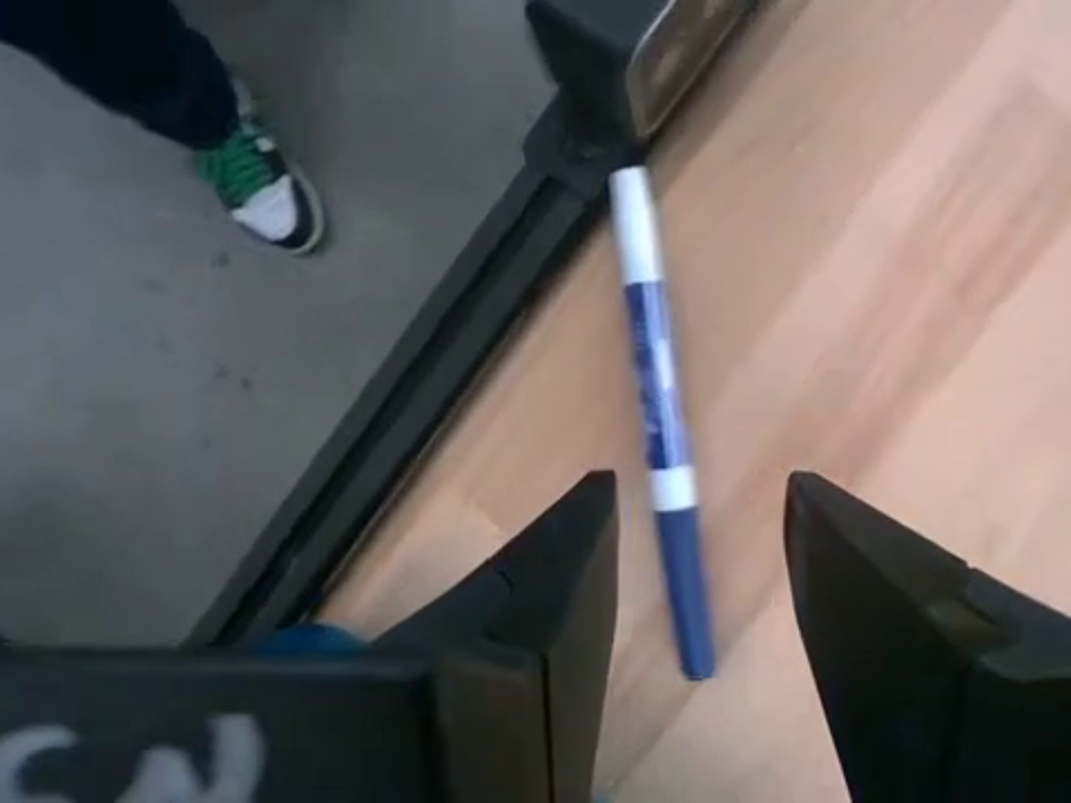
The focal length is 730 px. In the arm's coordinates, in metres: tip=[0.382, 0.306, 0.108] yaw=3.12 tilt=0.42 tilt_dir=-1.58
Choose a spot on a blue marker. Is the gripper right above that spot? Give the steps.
Blue marker: at (659, 418)
Going straight down, the gripper lands at: (675, 495)
Offset right in the image ≈ -0.004 m
Offset up in the image ≈ 0.020 m
Image right, in the arm's axes = (cos(yaw), sin(yaw)) = (cos(3.12), sin(3.12)) = (-1.000, 0.022)
Image up, in the arm's axes = (-sin(yaw), cos(yaw)) = (-0.022, -1.000)
Move = offset right × image right + offset up × image up = -0.004 × (-1.000, 0.022) + 0.020 × (-0.022, -1.000) = (0.004, -0.020) m
New position = tip + move = (0.382, 0.306) + (0.004, -0.020) = (0.386, 0.286) m
Distance to move = √(0.004² + (-0.020)²) = 0.02040 m
Lined up (within 0.02 m)? 0.02040 ≥ 0.02, so no
